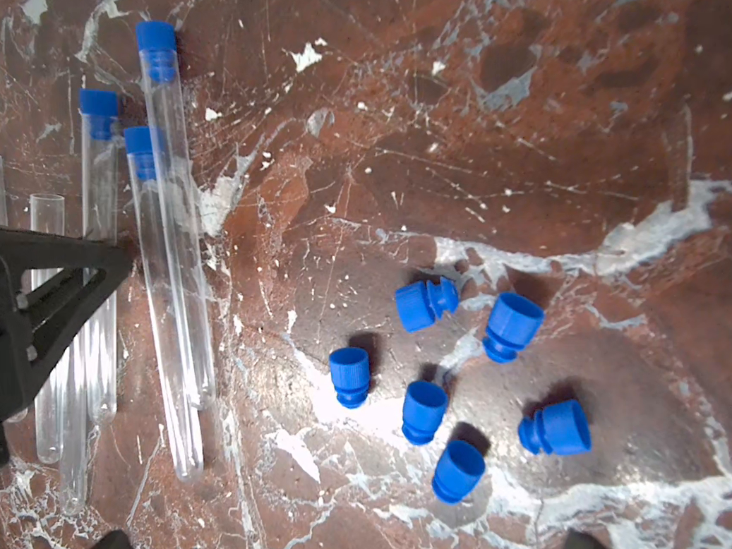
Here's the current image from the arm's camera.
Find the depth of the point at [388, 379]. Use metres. 0.193 metres
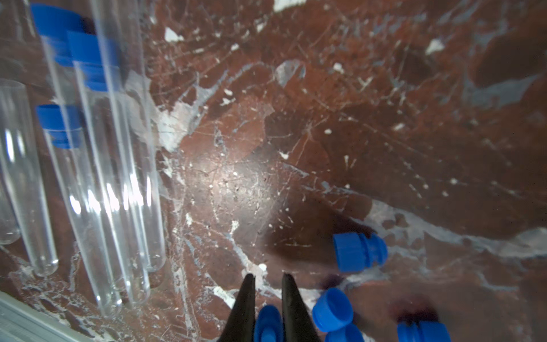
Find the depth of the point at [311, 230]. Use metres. 0.098 metres
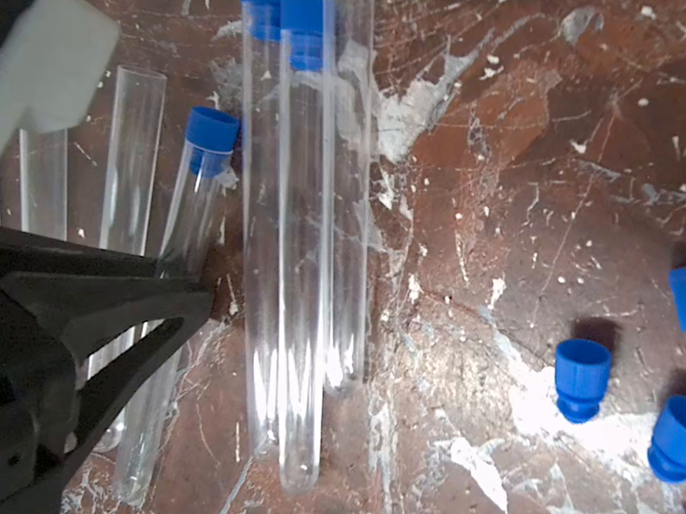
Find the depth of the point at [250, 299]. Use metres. 0.231 metres
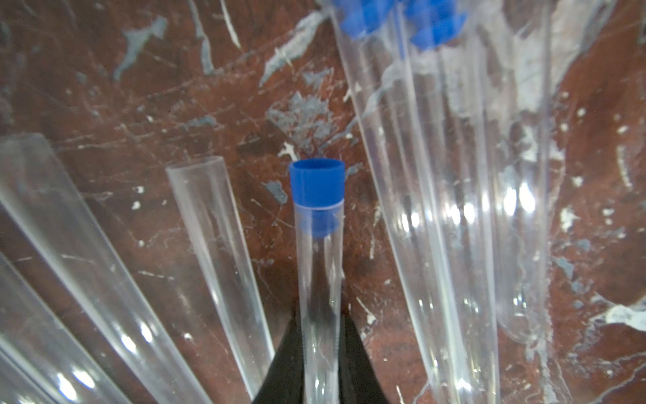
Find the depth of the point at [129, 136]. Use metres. 0.070 metres
